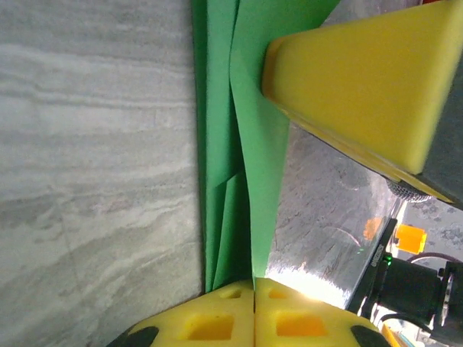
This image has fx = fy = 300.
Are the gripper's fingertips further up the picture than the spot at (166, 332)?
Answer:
yes
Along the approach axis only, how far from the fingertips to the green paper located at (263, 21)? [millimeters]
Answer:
approximately 14 millimeters
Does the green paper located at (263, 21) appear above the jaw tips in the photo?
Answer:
yes
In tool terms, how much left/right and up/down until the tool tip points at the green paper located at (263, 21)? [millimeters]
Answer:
2 millimeters right, 76 millimeters up
